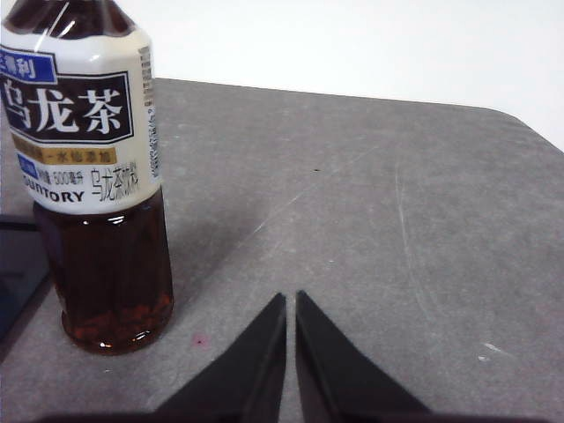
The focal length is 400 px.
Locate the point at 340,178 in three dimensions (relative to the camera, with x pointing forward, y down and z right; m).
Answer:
(0.425, -0.034, 0.055)

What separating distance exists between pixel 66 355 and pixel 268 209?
19.4 cm

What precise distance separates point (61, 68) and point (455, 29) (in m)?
0.603

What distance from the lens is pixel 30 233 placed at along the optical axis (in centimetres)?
29.7

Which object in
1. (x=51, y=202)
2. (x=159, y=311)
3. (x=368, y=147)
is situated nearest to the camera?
(x=51, y=202)

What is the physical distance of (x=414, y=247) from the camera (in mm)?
337

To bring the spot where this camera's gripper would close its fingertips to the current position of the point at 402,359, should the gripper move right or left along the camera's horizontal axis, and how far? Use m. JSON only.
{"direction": "right", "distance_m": 0.068}

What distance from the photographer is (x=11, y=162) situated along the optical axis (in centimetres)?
38.2

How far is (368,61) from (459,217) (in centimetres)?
34.3

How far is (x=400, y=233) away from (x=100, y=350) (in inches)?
9.77

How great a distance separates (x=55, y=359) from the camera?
0.218 metres

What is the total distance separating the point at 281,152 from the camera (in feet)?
1.516

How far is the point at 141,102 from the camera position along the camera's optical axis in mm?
167

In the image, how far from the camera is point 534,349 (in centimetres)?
25.8

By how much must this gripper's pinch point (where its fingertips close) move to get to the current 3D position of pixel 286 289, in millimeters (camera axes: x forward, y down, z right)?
(157, 26, -2)

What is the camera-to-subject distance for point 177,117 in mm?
516

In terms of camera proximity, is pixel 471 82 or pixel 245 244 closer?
pixel 245 244

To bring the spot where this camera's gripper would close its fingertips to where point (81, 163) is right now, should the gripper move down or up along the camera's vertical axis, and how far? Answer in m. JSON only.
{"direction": "up", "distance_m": 0.049}

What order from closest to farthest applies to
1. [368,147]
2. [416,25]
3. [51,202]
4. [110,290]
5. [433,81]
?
[51,202], [110,290], [368,147], [416,25], [433,81]

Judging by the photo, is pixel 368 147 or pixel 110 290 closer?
pixel 110 290

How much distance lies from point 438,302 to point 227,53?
499 mm

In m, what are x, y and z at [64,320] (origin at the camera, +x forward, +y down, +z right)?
(0.221, 0.061, -0.124)

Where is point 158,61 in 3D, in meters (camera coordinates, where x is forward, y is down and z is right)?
(0.626, -0.234, -0.205)

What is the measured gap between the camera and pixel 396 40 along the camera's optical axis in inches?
23.94

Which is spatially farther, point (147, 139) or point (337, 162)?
point (337, 162)

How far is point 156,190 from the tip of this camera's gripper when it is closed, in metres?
0.105

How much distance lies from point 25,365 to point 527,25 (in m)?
0.721
